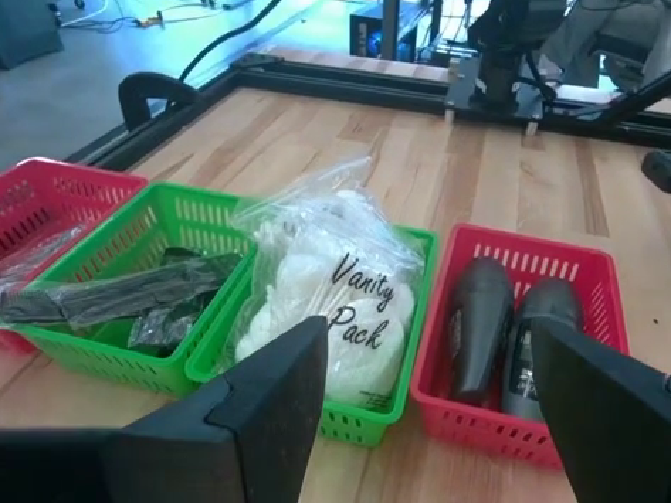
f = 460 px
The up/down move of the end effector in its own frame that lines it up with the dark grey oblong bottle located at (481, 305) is 8 cm down.
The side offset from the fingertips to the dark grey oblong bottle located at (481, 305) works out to 5 cm right.
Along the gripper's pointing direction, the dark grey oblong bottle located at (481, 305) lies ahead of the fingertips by 17 cm.
